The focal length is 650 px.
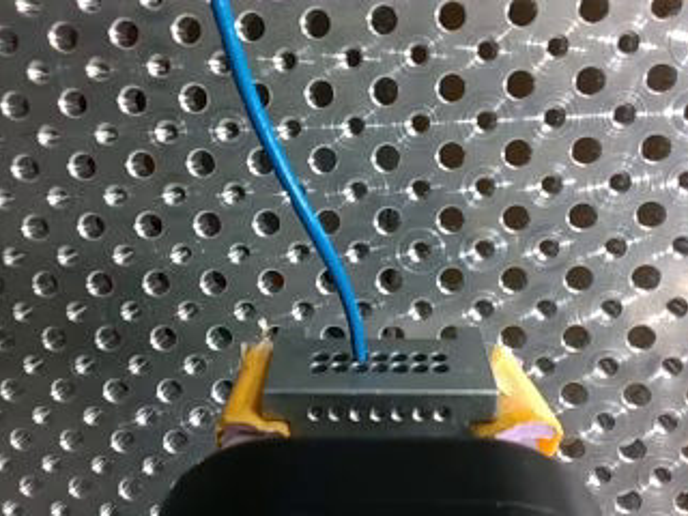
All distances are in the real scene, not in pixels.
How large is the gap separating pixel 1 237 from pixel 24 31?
69 millimetres

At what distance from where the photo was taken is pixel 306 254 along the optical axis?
219mm

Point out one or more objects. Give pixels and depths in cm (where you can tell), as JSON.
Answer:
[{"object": "grey connector", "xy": [379, 373], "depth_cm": 11.6}, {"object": "blue cable", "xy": [287, 183]}]

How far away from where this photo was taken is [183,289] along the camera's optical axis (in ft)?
0.733

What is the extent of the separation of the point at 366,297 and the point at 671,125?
4.20 inches

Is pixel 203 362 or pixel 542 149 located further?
pixel 203 362

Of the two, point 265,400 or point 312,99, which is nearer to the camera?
point 265,400

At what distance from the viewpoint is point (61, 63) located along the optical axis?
21.1 cm

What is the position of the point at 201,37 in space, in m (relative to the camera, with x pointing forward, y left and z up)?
(0.203, 0.044, 0.067)

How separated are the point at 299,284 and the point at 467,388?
0.371ft

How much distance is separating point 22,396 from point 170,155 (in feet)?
0.358

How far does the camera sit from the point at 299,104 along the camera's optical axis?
203mm

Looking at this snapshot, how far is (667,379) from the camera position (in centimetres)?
20.8

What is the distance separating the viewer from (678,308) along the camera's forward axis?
20.3cm

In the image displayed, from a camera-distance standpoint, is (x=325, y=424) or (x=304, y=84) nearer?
(x=325, y=424)

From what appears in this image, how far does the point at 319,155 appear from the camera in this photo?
0.683 ft

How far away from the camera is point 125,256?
225 mm

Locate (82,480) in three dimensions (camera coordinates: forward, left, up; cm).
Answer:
(25.0, 10.0, -8.5)
